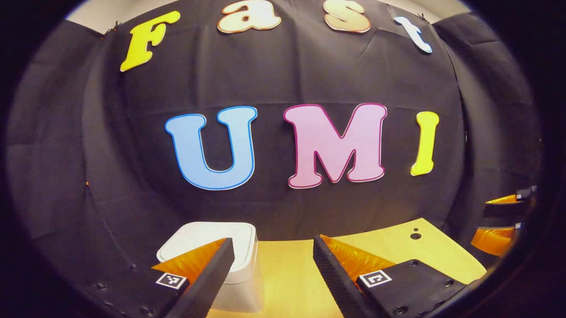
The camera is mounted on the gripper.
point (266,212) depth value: 657 millimetres
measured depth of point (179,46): 460 millimetres
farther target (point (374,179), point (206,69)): point (374,179)
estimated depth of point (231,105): 534 millimetres
